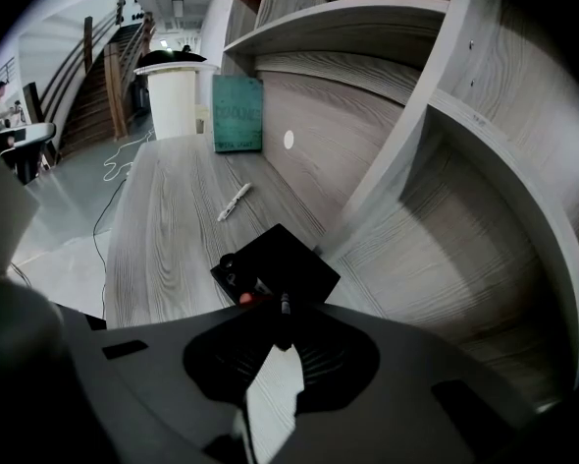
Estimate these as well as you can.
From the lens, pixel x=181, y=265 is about 8 in away.
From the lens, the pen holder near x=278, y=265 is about 5 in away.
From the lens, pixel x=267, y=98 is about 15 in away.
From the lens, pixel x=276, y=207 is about 14 in away.
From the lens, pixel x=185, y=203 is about 11 in away.
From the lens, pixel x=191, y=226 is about 10 in away.
